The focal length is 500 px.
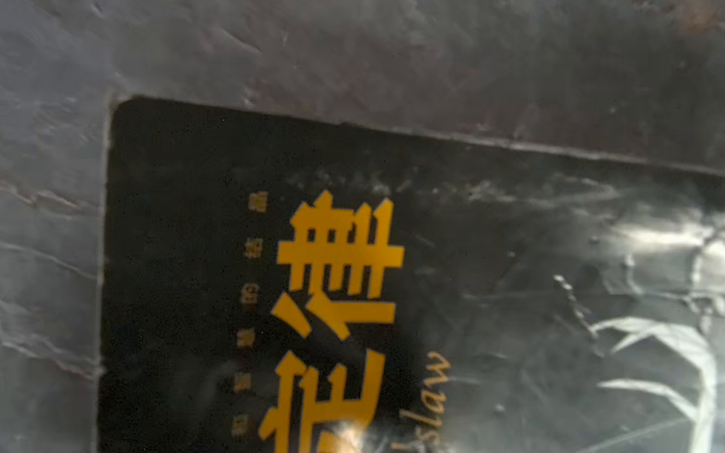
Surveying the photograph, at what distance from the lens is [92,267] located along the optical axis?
0.351 ft

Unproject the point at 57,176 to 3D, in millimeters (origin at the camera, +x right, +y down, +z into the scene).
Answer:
(-68, -11, 101)

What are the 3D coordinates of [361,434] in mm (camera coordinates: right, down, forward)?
(-1, 38, 98)

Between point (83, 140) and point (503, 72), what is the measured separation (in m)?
0.118

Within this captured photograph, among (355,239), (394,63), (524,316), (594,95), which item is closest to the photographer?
(355,239)

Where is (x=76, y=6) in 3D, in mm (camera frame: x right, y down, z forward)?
(-62, -45, 100)

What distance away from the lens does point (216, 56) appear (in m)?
0.115

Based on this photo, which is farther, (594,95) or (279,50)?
(594,95)

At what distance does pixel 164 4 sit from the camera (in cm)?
10.8

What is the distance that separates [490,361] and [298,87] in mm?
75

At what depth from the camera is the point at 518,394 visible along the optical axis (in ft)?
0.388

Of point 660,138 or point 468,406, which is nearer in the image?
point 468,406

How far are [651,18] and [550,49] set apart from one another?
0.141 feet

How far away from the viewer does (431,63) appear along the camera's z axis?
144mm

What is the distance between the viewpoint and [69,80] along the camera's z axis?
10.0cm

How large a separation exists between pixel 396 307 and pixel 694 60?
0.512ft

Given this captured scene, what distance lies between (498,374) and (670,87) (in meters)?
0.128

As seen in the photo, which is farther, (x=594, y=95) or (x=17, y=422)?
(x=594, y=95)

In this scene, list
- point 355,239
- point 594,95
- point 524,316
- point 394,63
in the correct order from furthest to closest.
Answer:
point 594,95 → point 394,63 → point 524,316 → point 355,239

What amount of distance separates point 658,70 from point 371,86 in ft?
0.351

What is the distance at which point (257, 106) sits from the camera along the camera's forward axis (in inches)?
4.78

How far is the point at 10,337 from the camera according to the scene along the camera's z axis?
0.100 meters

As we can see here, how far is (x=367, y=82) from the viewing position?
135 millimetres
